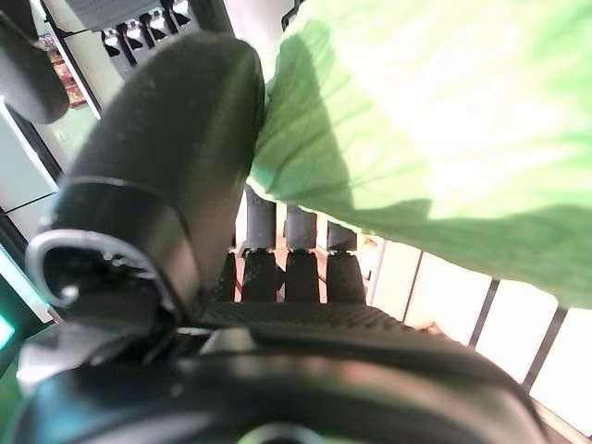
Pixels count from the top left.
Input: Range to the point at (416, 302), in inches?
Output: It's 15.9 in away.
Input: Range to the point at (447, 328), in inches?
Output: It's 15.5 in away.
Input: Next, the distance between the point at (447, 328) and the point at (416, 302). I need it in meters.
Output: roughly 0.052 m
